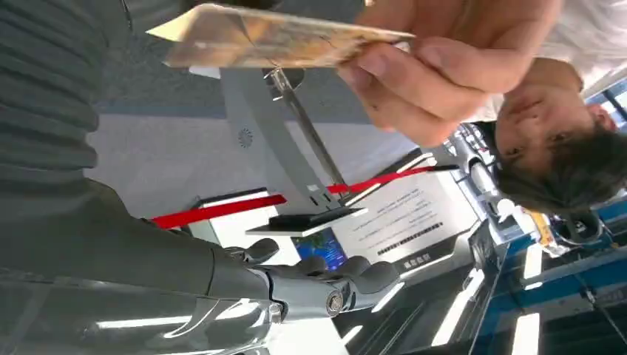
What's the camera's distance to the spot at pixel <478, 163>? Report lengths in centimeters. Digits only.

169.8

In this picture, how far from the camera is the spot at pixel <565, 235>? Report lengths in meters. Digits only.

1.645

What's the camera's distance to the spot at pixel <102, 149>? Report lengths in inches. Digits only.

72.1

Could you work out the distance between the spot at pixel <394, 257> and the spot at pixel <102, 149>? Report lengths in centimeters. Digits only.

756.5

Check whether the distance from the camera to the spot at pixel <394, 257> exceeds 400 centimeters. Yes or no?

yes

